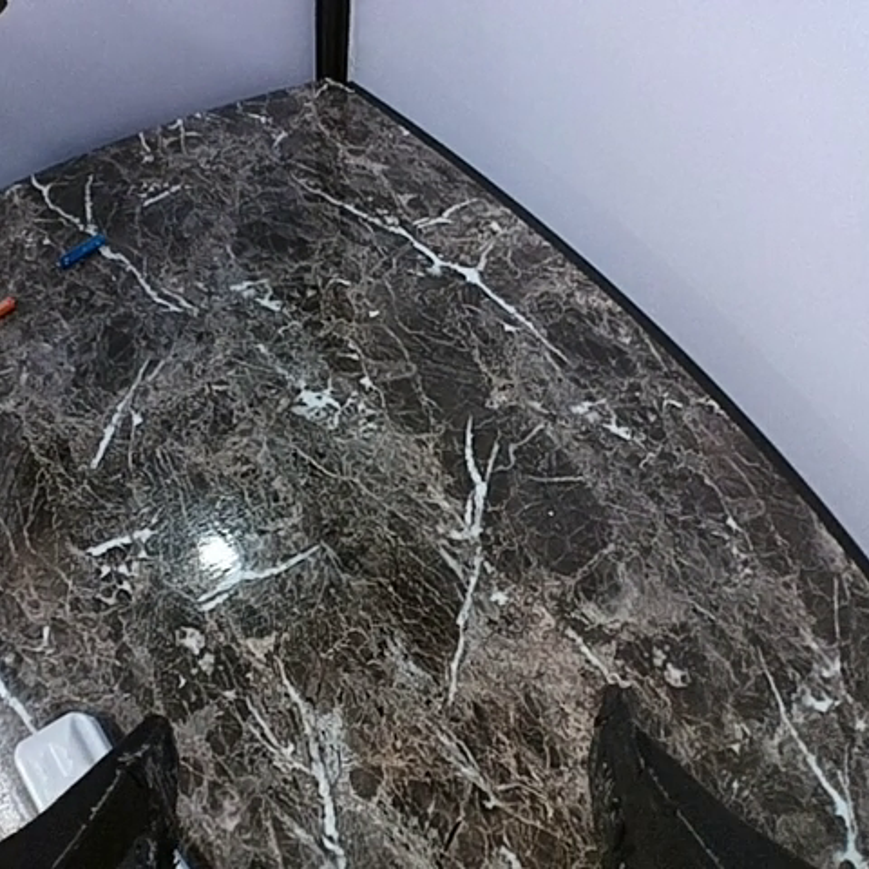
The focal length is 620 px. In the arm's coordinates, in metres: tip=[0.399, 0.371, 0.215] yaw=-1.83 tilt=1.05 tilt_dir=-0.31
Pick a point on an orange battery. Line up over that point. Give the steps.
Orange battery: at (6, 306)
Where the gripper would land: (347, 787)
Gap right in the picture ~ -0.268 m
Gap up in the picture ~ 0.296 m
Picture right, in the arm's axes = (cos(yaw), sin(yaw)) = (cos(-1.83), sin(-1.83)) = (-0.256, -0.967)
Picture up, in the arm's axes = (-sin(yaw), cos(yaw)) = (0.967, -0.256)
Move = gap right * picture right + gap up * picture up = -0.268 * (-0.256, -0.967) + 0.296 * (0.967, -0.256) = (0.355, 0.183) m
Target = tip + move = (0.399, 0.371) + (0.355, 0.183) = (0.754, 0.554) m
Length of the move = sqrt(0.355**2 + 0.183**2) = 0.399 m
Lined up before the move (within 0.02 m)? 0.399 >= 0.02, so no
